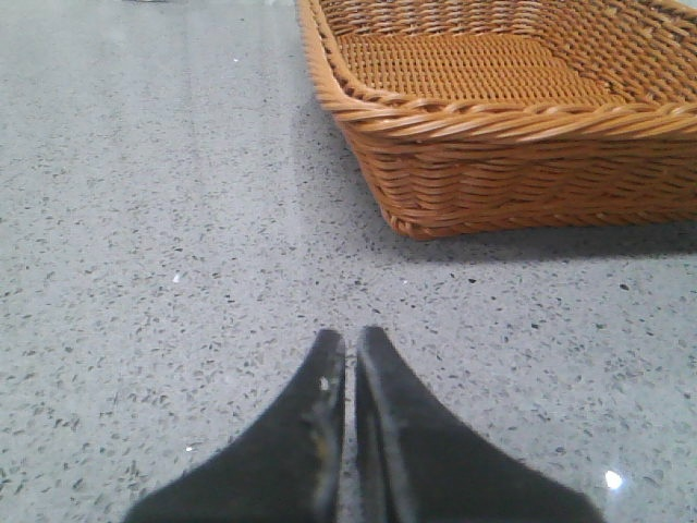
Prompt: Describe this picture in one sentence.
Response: An empty-looking woven basket sits on a speckled grey surface, with the dark, blurry jaws of a gripper at the bottom of the view.

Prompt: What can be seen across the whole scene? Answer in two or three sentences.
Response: A woven basket is partly in view at the upper right, resting on a pale, speckled surface, and no items can be seen in the part of it that shows. The dark, out-of-focus jaws of a gripper reach in from the bottom edge. The rest of the surface is mostly bare, apart from something cut off at the top left edge.

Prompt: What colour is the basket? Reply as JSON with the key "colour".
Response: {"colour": "orange-brown"}

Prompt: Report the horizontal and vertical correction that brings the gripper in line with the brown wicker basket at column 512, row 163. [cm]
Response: right: 5.9 cm and up: 3.0 cm

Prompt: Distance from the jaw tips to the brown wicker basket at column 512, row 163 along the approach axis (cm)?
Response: 8.9 cm

